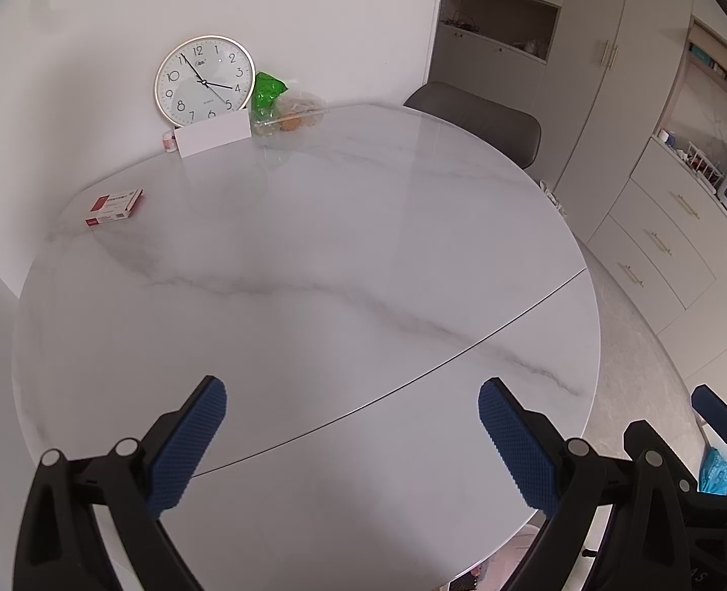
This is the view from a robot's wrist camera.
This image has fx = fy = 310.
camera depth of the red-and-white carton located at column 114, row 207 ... 488 mm
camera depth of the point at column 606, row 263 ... 1552 mm
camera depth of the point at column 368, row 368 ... 372 mm
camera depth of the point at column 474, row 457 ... 314 mm
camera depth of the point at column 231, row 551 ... 228 mm
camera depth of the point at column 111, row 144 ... 536 mm
